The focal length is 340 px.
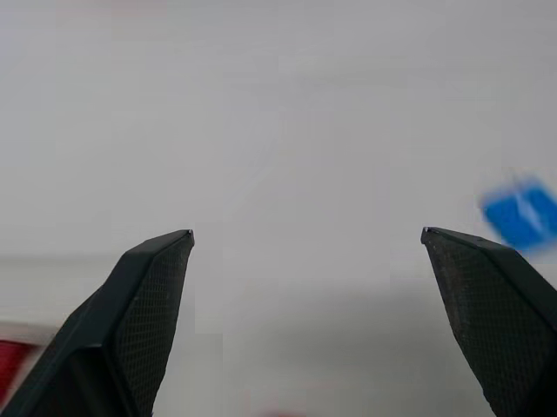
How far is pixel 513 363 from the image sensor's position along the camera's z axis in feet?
0.215

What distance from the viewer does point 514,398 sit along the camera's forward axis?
65 millimetres

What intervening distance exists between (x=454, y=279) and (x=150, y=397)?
76 millimetres

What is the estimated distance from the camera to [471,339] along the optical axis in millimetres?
79

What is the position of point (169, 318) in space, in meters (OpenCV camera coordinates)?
(-0.025, 0.026, 0.082)

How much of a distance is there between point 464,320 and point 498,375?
14 mm

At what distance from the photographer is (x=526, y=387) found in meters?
0.062

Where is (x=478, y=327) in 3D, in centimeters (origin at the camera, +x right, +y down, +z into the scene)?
(4.6, 2.7, 7.6)

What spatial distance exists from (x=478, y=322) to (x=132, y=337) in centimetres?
7.3

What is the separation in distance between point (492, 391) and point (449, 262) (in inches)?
1.17

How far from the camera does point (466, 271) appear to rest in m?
0.080

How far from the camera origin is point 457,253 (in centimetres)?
8.4

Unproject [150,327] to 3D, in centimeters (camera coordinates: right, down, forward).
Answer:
(-2.5, 2.5, 7.1)

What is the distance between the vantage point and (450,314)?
0.089 meters

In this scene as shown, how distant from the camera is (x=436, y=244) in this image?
0.094 m

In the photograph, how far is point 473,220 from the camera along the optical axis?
184 millimetres

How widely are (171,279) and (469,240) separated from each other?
2.87 inches
